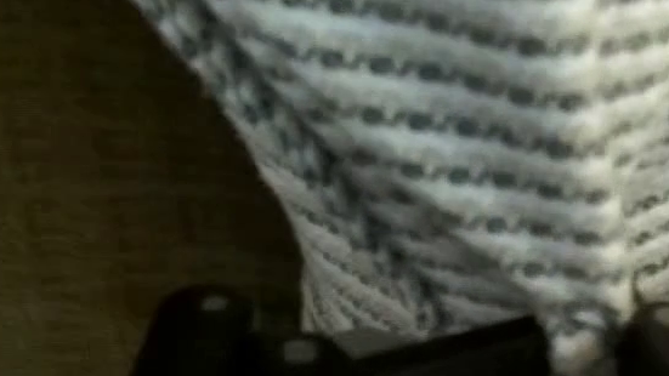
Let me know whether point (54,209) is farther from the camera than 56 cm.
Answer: no
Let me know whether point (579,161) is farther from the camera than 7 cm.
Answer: yes
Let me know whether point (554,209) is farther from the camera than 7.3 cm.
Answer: yes
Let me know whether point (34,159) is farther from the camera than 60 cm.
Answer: no
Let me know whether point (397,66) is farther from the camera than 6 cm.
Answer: yes
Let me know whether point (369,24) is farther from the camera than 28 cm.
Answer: no
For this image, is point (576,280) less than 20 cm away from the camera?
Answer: yes
